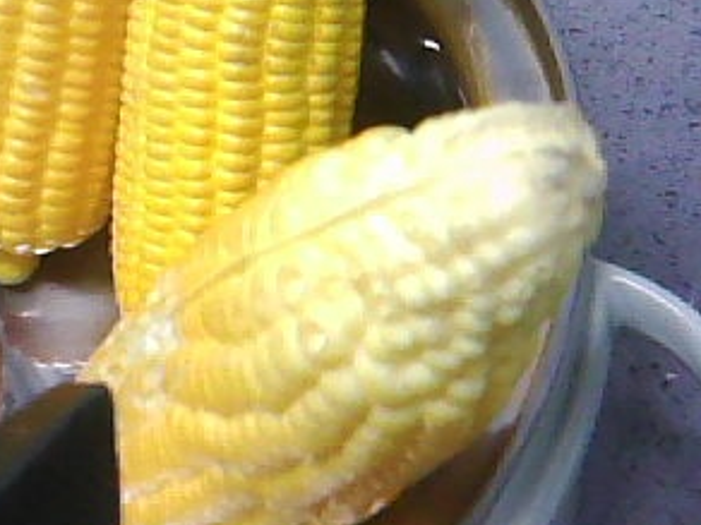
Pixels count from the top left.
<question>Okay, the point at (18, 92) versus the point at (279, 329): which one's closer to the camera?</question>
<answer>The point at (279, 329)</answer>
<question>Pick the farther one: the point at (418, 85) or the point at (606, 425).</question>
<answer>The point at (606, 425)</answer>
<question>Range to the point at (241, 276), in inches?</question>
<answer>About 6 in</answer>
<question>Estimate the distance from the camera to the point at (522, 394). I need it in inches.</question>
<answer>About 8 in</answer>
